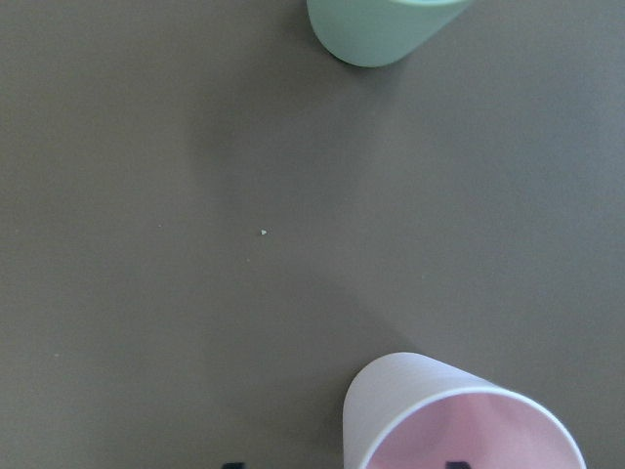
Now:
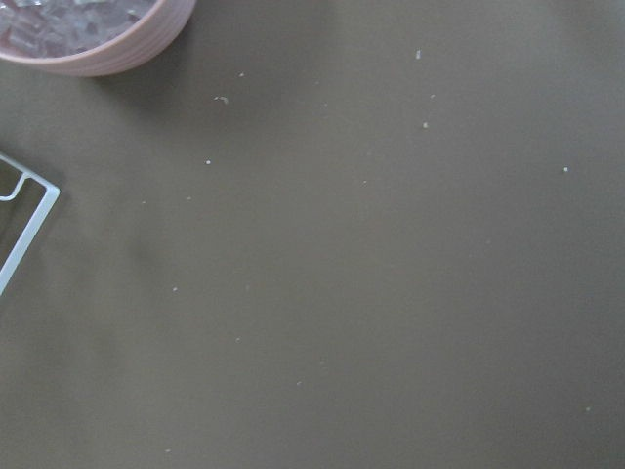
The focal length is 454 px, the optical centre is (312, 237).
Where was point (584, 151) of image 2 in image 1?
out of view
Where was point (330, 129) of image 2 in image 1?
out of view
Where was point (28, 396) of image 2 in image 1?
out of view
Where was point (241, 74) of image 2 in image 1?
out of view
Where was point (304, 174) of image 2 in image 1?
out of view
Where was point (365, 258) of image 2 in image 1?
out of view
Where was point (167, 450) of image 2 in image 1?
out of view
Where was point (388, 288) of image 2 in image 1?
out of view
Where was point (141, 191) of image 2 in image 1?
out of view
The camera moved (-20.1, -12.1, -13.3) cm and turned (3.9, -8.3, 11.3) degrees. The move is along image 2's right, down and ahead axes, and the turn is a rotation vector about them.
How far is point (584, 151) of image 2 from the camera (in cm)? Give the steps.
In image 1: out of view, so can't triangulate
Depth by eye ≈ 35.8 cm
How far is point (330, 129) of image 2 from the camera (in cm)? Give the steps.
In image 1: out of view, so can't triangulate
Depth by eye ≈ 37.3 cm
